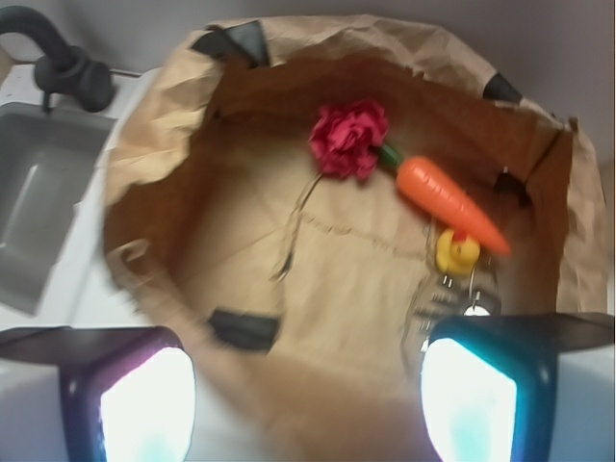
- viewer distance to the grey sink @ x=38, y=192: 33.9 cm.
- viewer distance to the surface at x=370, y=68: 20.1 cm.
- viewer distance to the surface at x=444, y=169: 25.0 cm.
